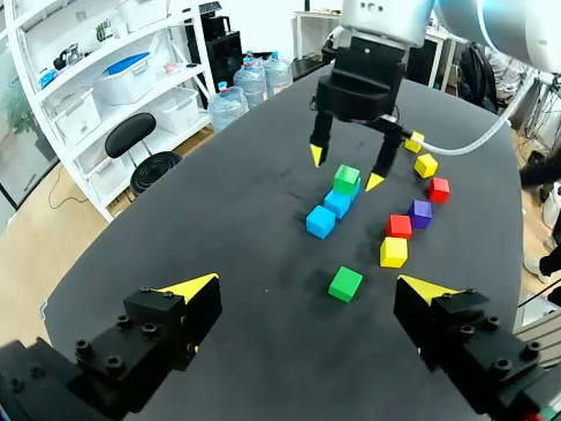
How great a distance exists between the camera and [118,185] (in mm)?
1349

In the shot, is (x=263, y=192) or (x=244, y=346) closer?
(x=244, y=346)

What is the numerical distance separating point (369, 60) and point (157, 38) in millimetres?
1982

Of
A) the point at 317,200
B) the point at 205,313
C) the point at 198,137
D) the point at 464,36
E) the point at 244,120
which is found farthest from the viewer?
the point at 198,137

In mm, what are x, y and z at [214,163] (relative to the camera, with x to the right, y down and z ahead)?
(-133, -93, 470)

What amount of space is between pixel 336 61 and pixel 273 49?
8.871 feet

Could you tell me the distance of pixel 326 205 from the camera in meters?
0.36

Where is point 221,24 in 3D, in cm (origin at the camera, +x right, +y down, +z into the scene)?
(-52.4, -146.2, 149.0)

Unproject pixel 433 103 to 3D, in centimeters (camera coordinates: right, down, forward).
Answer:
(44.7, -31.2, 55.9)

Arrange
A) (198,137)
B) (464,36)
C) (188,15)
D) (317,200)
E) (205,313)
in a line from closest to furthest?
(205,313)
(464,36)
(317,200)
(188,15)
(198,137)

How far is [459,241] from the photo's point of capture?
305 millimetres

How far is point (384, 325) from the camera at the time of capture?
25.7 centimetres

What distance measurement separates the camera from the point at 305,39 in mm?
2557

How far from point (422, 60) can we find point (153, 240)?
2599 mm

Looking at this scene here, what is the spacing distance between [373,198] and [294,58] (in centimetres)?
298.9

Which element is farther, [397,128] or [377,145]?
[377,145]

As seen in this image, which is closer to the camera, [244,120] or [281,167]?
[281,167]

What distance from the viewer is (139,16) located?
883 millimetres

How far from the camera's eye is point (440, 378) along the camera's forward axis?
0.641ft

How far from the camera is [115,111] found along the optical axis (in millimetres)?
1139

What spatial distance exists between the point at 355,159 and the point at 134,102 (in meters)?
1.36

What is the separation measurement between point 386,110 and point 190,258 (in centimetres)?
32.5

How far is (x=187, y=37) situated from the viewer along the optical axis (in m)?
1.49
